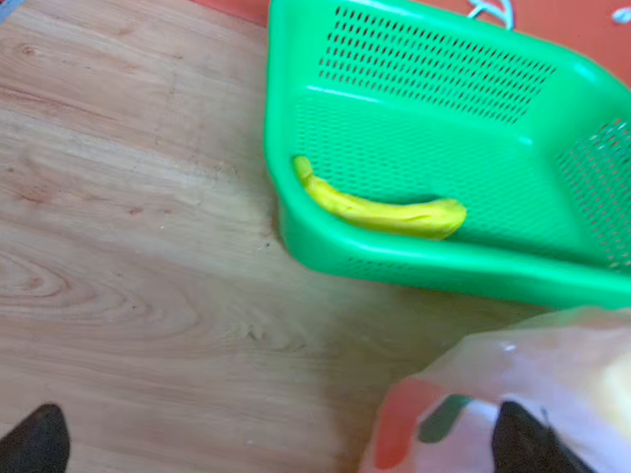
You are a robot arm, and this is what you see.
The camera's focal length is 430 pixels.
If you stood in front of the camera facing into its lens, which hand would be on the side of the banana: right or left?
left
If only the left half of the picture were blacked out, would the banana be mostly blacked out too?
no
